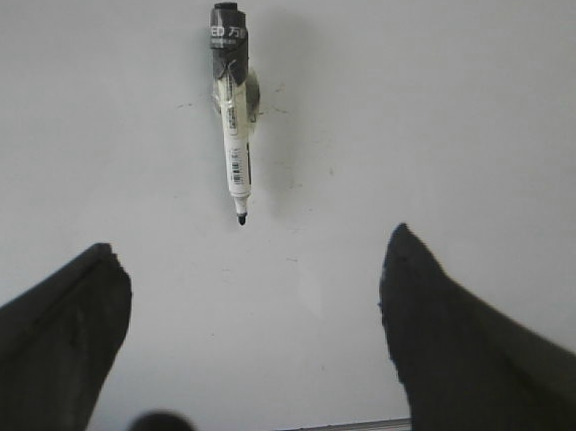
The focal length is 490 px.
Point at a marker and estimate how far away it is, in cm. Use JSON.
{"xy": [228, 33], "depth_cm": 26.2}
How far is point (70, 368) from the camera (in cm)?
8.8
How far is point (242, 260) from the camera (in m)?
0.35
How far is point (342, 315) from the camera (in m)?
0.36
